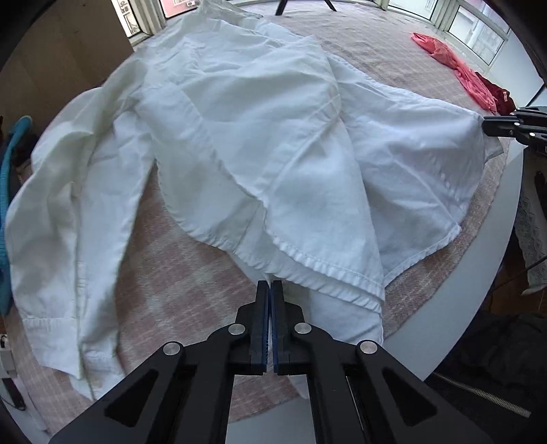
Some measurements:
Checking the white shirt at (246, 143) against the spot at pixel (124, 333), the one with less depth is the white shirt at (246, 143).
The spot at pixel (309, 114) and the white shirt at (246, 143) sit about 5.5 cm from each other.
The estimated depth of the spot at pixel (315, 238) from the camera is 11.8 cm.
Seen from the camera, the spot at pixel (355, 64) lies at a depth of 26.7 cm.
